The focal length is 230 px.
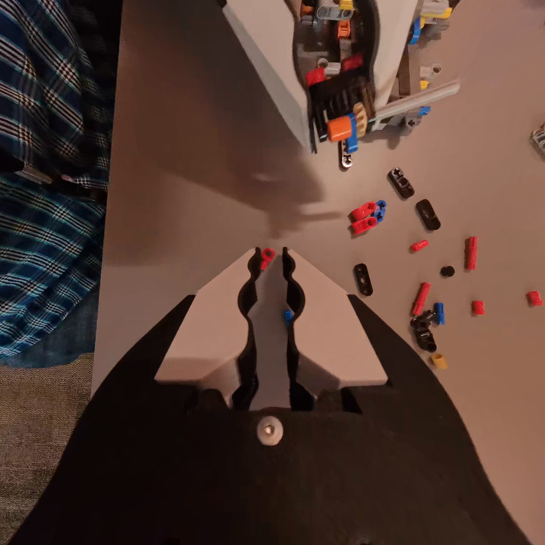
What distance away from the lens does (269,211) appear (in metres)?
0.160

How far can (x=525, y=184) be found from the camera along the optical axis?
0.547 ft

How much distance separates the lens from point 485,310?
166 millimetres

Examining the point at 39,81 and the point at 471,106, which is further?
the point at 471,106

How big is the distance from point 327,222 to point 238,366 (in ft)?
0.400

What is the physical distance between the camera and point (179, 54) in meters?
0.157

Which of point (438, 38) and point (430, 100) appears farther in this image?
point (438, 38)

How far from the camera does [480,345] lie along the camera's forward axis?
0.544 feet

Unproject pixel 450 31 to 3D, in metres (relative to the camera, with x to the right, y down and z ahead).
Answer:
(0.128, -0.173, 0.164)

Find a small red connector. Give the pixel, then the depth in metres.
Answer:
(266, 257), 0.157 metres

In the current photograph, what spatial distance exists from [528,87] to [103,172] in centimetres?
33.6

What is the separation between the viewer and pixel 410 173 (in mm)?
164

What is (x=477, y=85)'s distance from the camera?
16.5 centimetres

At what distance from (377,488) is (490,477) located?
0.216 meters

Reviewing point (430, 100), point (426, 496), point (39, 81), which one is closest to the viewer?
point (426, 496)

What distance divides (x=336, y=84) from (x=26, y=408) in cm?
135.9

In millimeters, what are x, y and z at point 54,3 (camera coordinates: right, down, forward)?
(-124, -154, 131)

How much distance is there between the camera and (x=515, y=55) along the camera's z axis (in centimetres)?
16.6

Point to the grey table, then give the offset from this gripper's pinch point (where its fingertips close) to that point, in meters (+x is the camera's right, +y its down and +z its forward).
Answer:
[191,176], offset (-0.056, -0.051, 0.005)
